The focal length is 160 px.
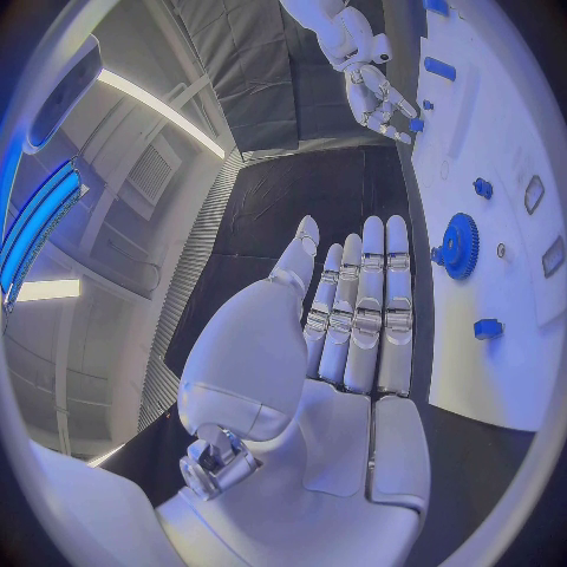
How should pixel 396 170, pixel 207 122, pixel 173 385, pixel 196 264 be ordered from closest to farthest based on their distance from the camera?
pixel 396 170 → pixel 173 385 → pixel 196 264 → pixel 207 122

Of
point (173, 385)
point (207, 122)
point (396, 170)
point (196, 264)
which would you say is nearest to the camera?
point (396, 170)

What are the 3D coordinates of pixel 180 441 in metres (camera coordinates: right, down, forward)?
(-0.537, 0.630, 0.549)

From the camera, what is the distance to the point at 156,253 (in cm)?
148.3

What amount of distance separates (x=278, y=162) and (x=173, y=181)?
1541mm

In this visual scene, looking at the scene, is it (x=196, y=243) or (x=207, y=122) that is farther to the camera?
(x=207, y=122)

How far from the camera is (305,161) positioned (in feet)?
3.250

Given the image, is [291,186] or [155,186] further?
[155,186]

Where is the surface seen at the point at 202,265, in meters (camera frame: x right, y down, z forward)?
(-0.672, -0.126, 1.167)

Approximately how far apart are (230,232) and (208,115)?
2029mm

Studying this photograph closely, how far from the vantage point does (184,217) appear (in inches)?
60.63

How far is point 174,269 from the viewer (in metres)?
1.359

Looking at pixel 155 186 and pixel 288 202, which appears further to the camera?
pixel 155 186

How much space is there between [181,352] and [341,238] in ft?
3.764

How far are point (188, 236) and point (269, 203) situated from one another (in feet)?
3.181

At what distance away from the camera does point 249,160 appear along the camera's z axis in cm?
126.4

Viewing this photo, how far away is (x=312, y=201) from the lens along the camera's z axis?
0.864 meters

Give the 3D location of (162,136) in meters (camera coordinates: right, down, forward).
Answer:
(-1.468, -1.403, 1.234)

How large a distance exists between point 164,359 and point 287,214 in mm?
1238

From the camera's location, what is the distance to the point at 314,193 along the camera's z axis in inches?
34.42

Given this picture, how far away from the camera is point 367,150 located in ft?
2.745

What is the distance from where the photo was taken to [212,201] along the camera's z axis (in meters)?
1.379

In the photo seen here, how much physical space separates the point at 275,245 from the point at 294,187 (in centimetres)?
34.6
